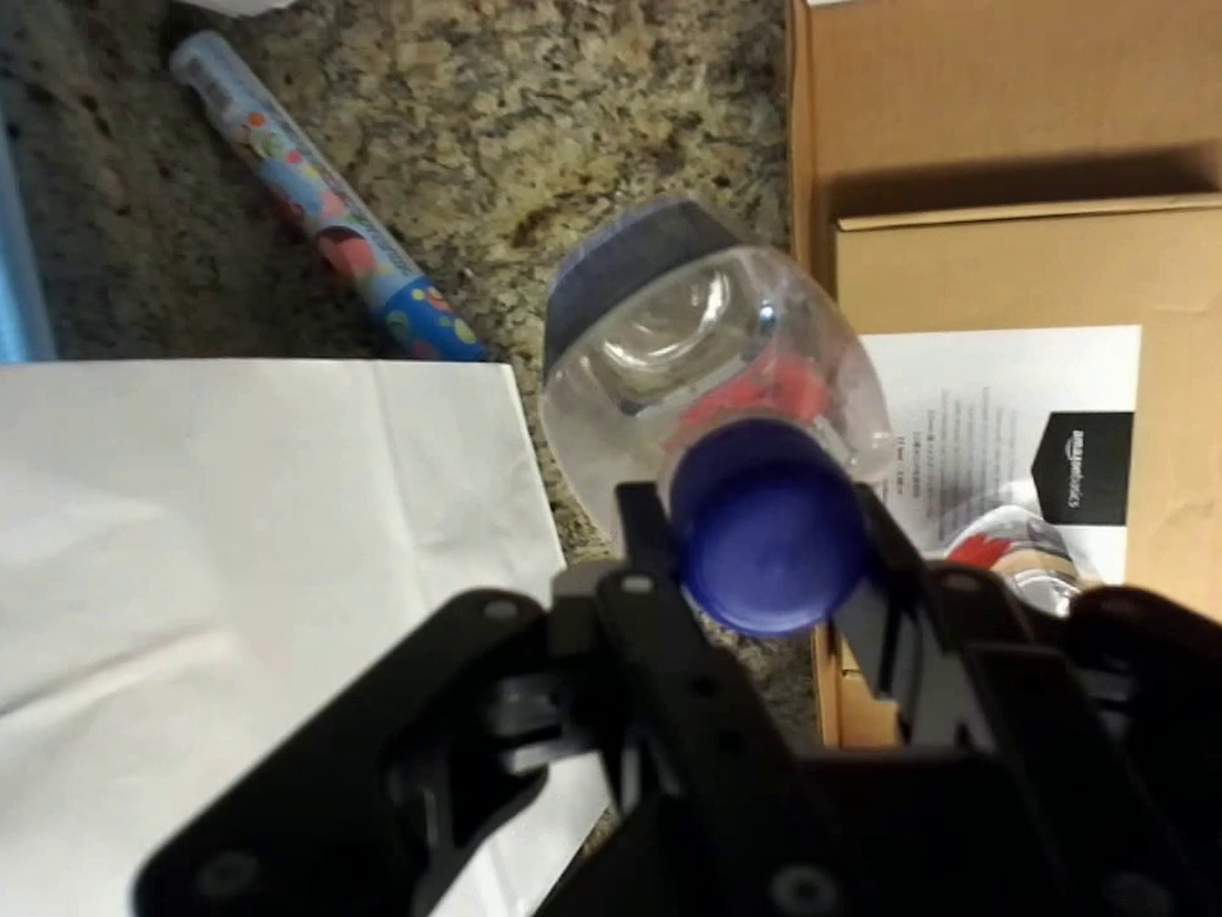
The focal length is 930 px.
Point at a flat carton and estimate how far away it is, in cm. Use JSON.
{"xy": [1174, 279], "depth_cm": 39.6}
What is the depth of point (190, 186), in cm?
50.0
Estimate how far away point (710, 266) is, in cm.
21.1
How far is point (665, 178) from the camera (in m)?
0.470
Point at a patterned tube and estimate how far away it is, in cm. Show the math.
Position in the image: (334, 229)
Endpoints: (303, 227), (351, 187)
Apparent size = sqrt((351 - 303)**2 + (227 - 187)**2) = 62 px
Physical size ~ 3.3 cm
Distance from the camera = focal length * physical size / apparent size = 930 * 3.3 / 62 = 49.5 cm
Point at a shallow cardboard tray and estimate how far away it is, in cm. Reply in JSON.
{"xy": [1035, 91], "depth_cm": 41.2}
